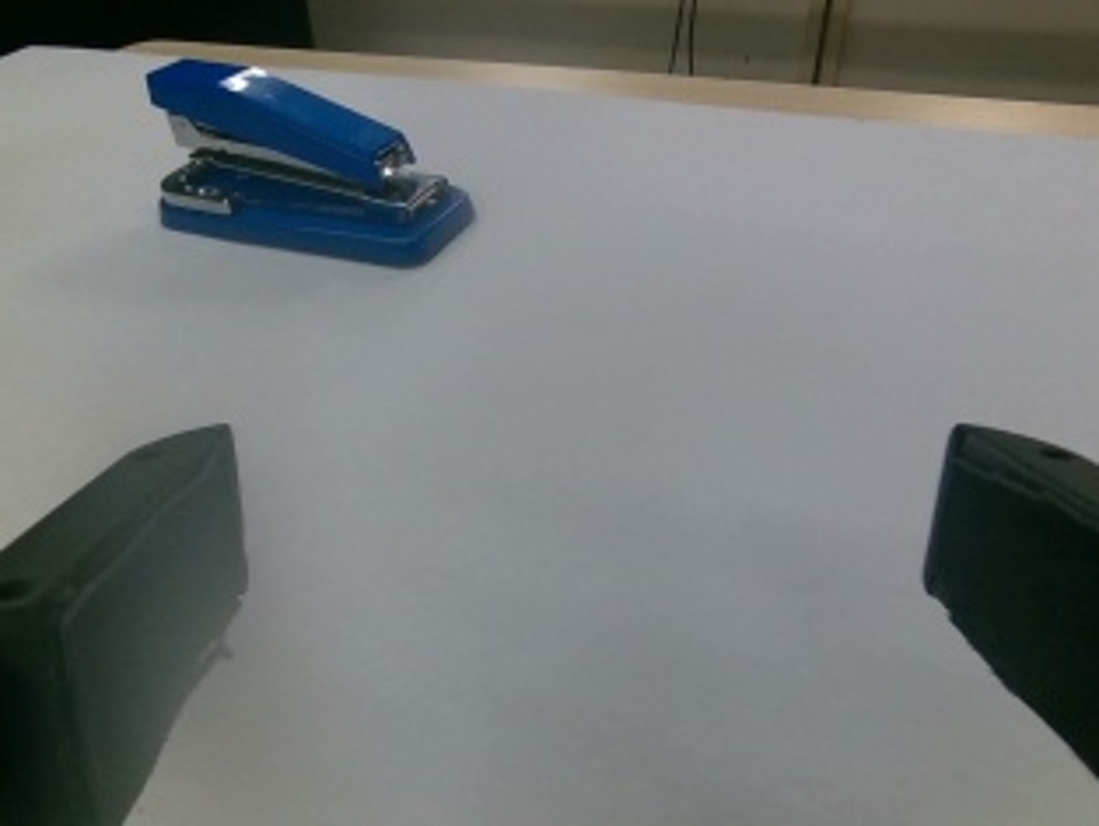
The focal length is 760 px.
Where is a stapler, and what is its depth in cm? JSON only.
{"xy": [299, 183], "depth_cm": 29.3}
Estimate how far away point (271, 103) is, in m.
0.283
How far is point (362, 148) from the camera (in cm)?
27.4
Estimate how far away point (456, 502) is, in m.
0.192
